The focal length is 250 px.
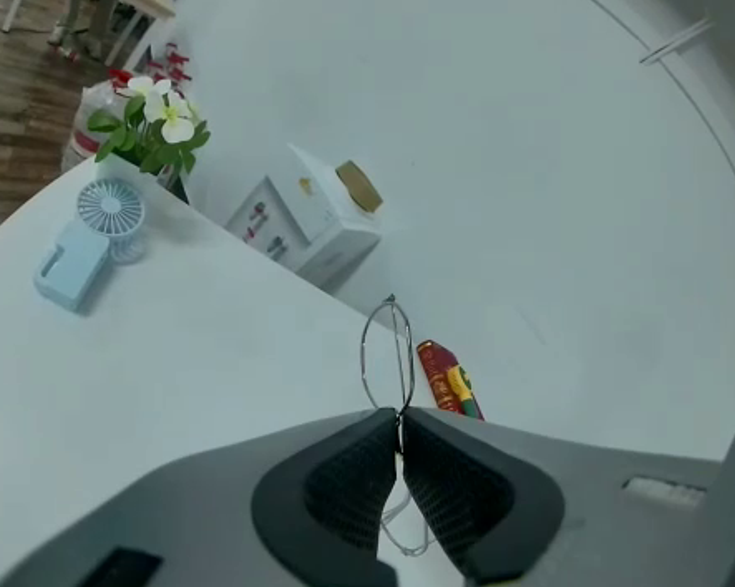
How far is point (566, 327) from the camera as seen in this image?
659mm

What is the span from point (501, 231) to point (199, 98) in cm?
183.5

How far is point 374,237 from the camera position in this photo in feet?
2.603

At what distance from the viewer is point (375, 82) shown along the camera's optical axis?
2.573ft

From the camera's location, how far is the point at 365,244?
31.86 inches

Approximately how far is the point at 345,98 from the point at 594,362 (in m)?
1.348

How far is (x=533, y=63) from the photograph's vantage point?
22.29 inches

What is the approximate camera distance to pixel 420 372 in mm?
625

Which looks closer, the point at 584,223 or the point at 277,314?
the point at 277,314

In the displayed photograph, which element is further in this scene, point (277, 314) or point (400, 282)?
point (400, 282)

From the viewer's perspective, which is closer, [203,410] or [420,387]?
[203,410]

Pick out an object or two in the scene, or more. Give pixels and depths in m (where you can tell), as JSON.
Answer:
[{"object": "glasses", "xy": [389, 358]}, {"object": "red box", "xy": [438, 378], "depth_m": 0.610}, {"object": "flowers", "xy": [151, 128]}, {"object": "carton", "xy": [307, 223], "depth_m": 0.605}, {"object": "fan", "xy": [111, 206]}]

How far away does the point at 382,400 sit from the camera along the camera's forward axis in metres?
0.437

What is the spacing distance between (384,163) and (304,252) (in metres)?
0.456

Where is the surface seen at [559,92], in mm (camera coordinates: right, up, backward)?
(641, 699, -553)

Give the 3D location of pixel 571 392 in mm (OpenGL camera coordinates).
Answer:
(694, -357, -669)

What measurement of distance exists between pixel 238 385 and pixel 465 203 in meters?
0.766

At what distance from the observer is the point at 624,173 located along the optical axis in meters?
0.517
